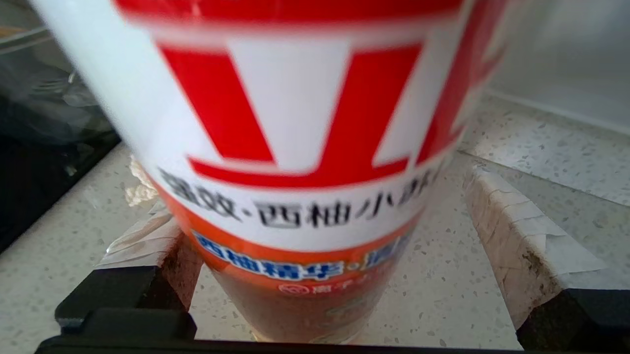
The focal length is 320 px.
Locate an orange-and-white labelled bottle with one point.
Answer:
(299,162)

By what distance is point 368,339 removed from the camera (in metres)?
0.16

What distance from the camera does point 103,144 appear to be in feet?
0.75

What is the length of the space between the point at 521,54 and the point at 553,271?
187mm

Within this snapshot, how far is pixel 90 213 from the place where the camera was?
198 millimetres

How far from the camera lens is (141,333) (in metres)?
0.06

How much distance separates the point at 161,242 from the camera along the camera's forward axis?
83mm

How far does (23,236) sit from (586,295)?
0.26m

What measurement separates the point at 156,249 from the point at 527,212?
0.10 metres

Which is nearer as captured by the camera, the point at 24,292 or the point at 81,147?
the point at 24,292

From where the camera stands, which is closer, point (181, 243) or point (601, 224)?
point (181, 243)

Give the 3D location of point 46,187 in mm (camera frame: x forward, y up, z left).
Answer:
(206, -5, 175)

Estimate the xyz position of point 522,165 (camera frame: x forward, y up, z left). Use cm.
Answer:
(22.7, 1.1, -14.9)

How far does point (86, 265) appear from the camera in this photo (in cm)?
17.6

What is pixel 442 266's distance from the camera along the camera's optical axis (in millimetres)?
184

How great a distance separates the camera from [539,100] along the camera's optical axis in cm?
22.0

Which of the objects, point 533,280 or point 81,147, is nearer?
point 533,280

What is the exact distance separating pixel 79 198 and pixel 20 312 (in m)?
0.07
